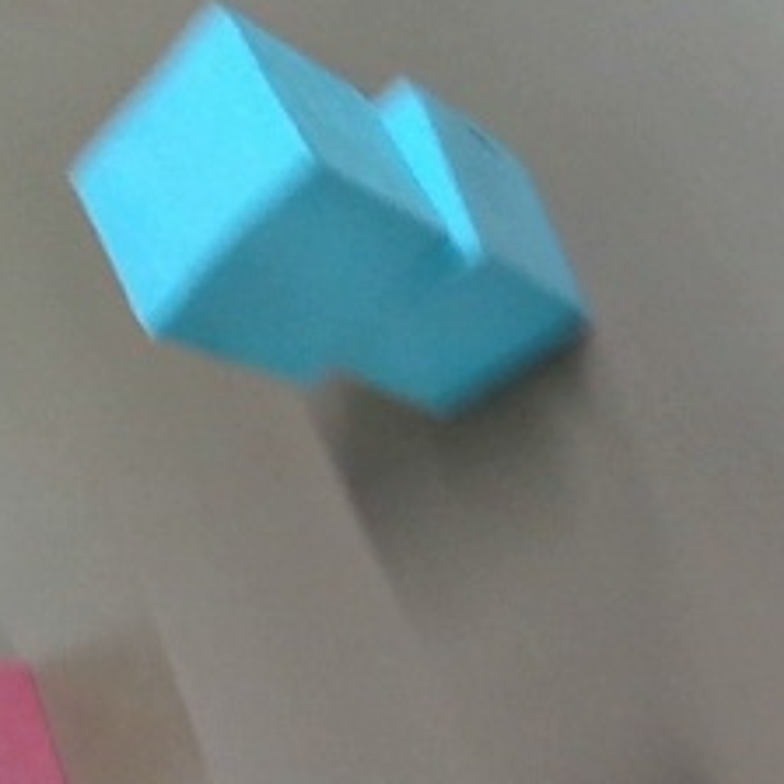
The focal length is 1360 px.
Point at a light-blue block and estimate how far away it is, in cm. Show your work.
Pixel: (260, 215)
Endpoints: (127, 103), (379, 319)
Apparent span = sqrt((379 - 127)^2 + (319 - 103)^2) = 332 px
Physical span: about 8.4 cm
Depth = focal length * physical span / apparent span = 1360 * 8.4 / 332 = 34.4 cm
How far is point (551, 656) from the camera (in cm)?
40.1
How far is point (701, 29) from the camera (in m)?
0.407
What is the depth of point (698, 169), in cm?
40.1
